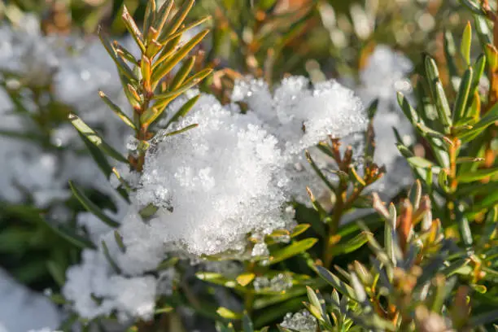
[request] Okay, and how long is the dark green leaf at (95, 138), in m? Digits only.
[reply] 0.02
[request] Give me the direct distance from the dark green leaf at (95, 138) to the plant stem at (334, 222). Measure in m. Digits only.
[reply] 0.07
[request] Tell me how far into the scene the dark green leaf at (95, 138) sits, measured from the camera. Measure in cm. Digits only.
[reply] 21
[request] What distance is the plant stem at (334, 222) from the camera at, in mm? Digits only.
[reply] 214
